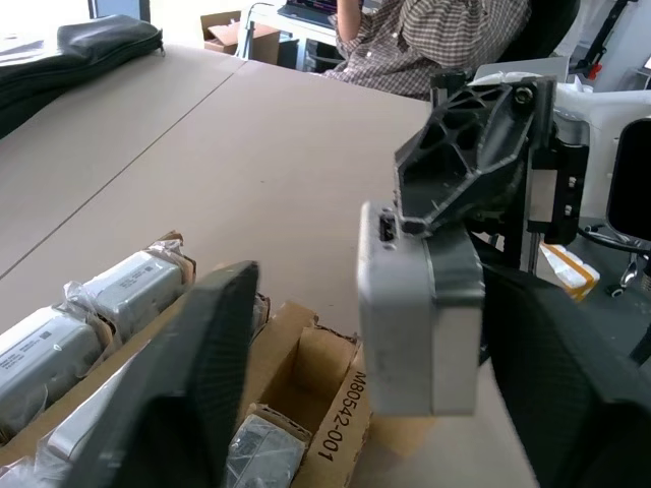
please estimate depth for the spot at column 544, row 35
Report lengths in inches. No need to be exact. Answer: ~32 inches
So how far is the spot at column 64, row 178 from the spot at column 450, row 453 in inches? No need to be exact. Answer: ~13 inches
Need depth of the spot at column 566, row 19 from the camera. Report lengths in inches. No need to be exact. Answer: ~32 inches
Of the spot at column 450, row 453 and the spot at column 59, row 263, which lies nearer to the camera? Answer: the spot at column 450, row 453
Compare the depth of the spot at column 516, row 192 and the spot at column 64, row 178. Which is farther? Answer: the spot at column 64, row 178
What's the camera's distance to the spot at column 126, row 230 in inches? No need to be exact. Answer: ~11 inches
